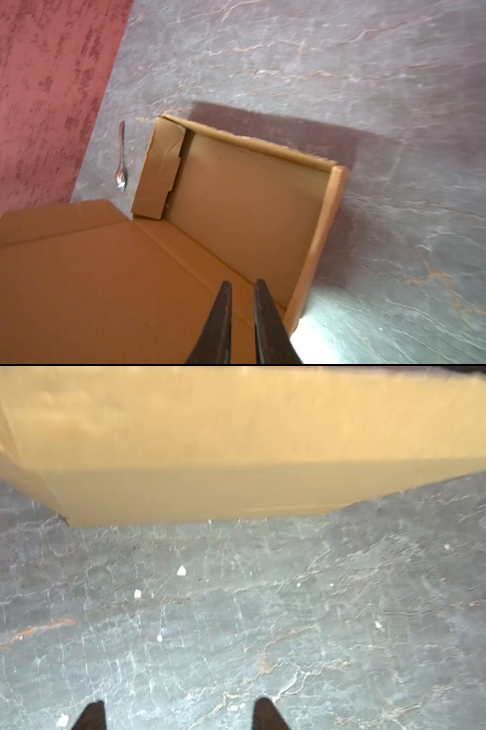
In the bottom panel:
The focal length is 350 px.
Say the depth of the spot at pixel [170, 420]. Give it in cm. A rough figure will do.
12 centimetres
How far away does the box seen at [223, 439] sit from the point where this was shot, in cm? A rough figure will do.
14 centimetres
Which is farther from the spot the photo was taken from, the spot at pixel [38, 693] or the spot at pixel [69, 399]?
The spot at pixel [38, 693]
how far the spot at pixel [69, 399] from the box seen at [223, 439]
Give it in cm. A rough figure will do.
6 centimetres
